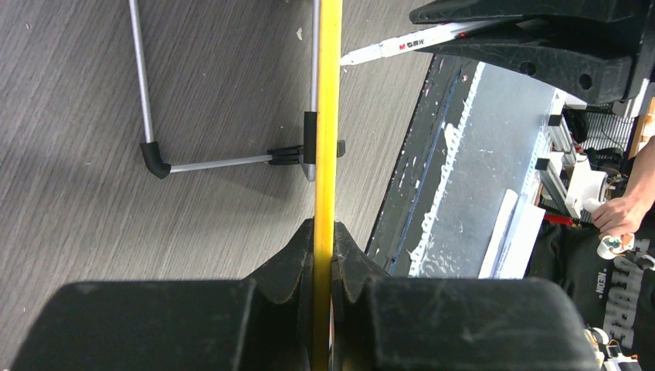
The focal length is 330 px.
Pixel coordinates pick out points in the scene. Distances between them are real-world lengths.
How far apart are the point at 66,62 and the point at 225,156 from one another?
0.369 feet

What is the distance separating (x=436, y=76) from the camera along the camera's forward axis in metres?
0.445

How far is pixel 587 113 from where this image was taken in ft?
11.033

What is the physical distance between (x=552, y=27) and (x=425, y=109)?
264 millimetres

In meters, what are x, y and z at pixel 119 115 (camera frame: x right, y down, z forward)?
(-0.132, -0.046, 0.211)

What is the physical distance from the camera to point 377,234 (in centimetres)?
41.6

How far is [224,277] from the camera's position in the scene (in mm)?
293

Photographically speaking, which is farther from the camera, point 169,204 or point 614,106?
point 169,204

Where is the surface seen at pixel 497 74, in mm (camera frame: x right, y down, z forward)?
(292, -193, 567)

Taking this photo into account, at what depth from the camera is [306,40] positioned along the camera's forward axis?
29.7 centimetres

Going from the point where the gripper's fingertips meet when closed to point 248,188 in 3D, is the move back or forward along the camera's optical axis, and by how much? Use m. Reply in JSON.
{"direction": "forward", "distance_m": 0.133}

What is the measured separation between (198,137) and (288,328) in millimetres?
223

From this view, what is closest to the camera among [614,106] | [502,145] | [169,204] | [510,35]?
[614,106]

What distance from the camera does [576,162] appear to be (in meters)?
0.941

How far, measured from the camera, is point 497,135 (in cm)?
60.8

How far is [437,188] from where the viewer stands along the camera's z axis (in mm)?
491

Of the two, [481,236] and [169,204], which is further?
[481,236]

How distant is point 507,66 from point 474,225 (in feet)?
1.523

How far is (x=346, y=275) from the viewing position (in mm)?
83

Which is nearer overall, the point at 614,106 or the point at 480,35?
the point at 614,106

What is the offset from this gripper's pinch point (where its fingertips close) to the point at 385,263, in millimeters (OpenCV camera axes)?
(78, 81, 287)

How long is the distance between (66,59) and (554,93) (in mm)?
943

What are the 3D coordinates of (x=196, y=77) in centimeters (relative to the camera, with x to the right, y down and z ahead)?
(-9.4, -7.9, 23.9)

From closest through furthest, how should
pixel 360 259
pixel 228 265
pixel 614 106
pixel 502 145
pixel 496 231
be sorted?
pixel 360 259, pixel 614 106, pixel 228 265, pixel 502 145, pixel 496 231

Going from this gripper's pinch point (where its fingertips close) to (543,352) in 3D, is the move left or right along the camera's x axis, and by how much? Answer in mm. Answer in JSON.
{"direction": "right", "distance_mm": 22}

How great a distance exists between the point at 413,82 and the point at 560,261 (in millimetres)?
946

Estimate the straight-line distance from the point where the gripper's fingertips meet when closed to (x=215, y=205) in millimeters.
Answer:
144
